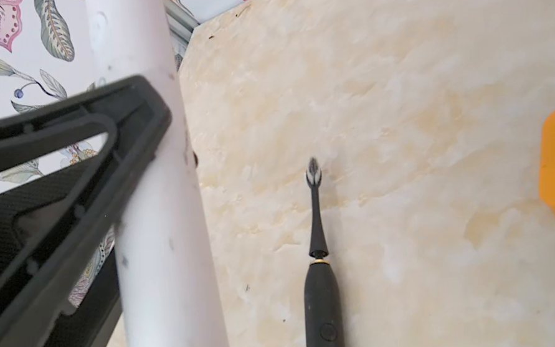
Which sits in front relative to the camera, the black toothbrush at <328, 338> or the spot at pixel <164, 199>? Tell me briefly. The spot at pixel <164, 199>, I think.
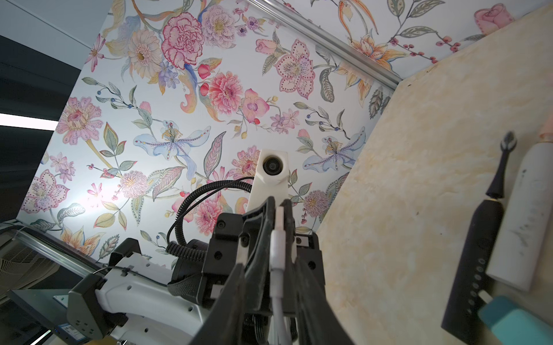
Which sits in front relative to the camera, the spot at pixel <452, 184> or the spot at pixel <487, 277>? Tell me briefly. The spot at pixel <487, 277>, I think.
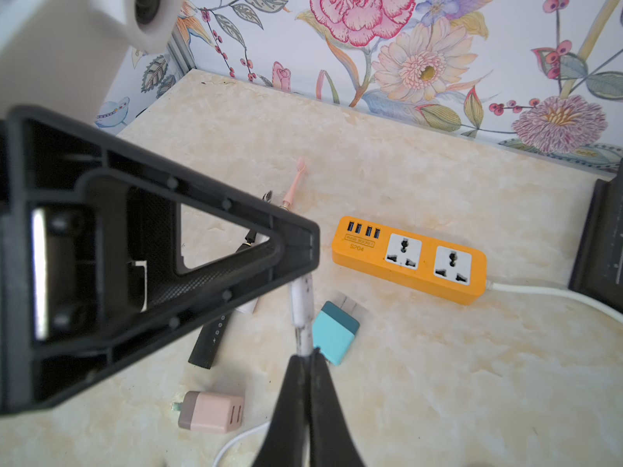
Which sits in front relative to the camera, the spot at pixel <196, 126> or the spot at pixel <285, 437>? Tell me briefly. The spot at pixel <285, 437>, I think.
